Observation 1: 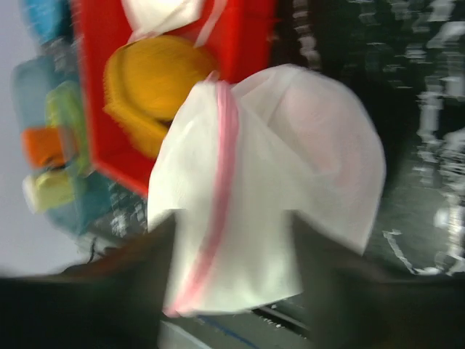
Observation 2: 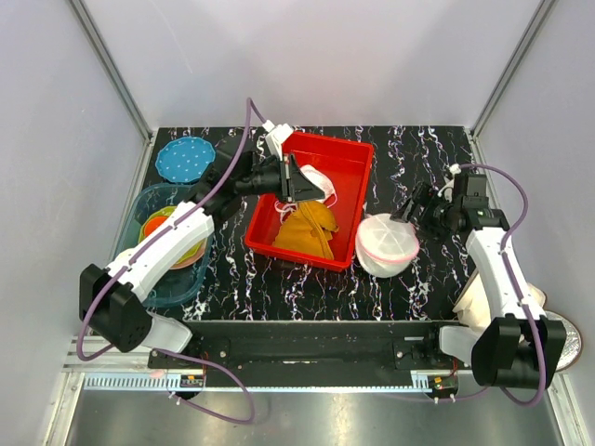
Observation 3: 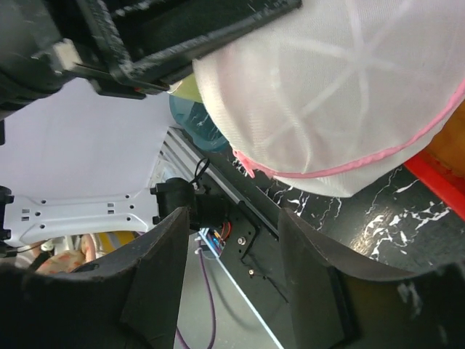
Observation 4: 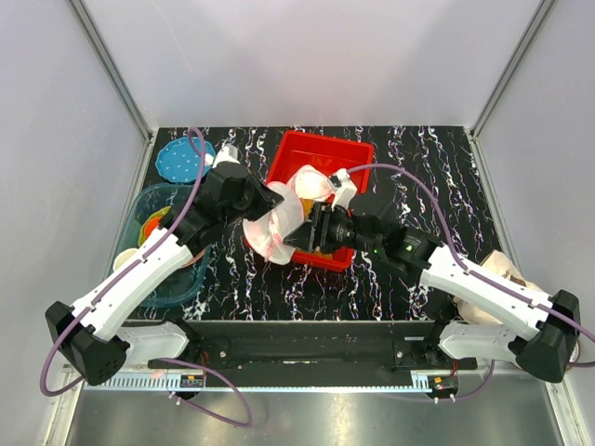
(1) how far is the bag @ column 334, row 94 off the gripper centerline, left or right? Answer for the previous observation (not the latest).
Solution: 2.1 inches to the right
